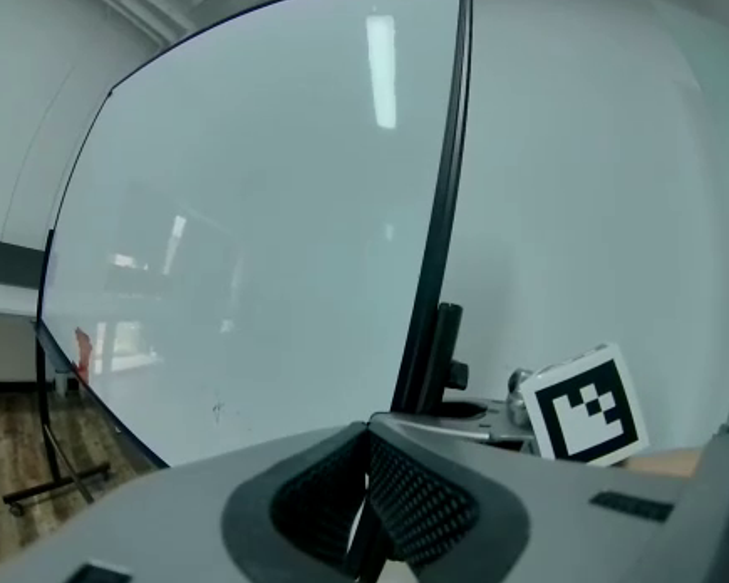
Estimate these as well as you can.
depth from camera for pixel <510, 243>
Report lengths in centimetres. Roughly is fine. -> about 65 cm
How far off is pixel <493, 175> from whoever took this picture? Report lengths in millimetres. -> about 670 mm
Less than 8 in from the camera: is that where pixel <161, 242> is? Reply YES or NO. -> NO
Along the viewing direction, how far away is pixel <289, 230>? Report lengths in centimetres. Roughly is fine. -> about 52 cm
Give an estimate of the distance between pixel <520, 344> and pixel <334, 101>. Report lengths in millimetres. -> about 789 mm
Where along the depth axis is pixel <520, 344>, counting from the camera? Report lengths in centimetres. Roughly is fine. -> about 62 cm
